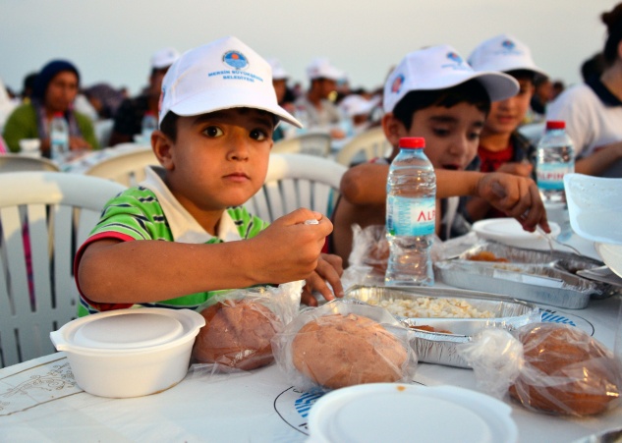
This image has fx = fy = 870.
Estimate the distance between the camera and the boy's white cap at (220, 82).
Options: 58.3 cm | 31.6 cm | 107.8 cm
107.8 cm
I'm curious how long the foil tray of food at (445, 315) is.
Options: 22.0 cm | 14.3 cm | 9.3 cm
22.0 cm
In terms of distance to the camera, which is greater: the foil tray of food at (445, 315) or the white foam bowl at (129, 349)?
Options: the white foam bowl | the foil tray of food
the foil tray of food
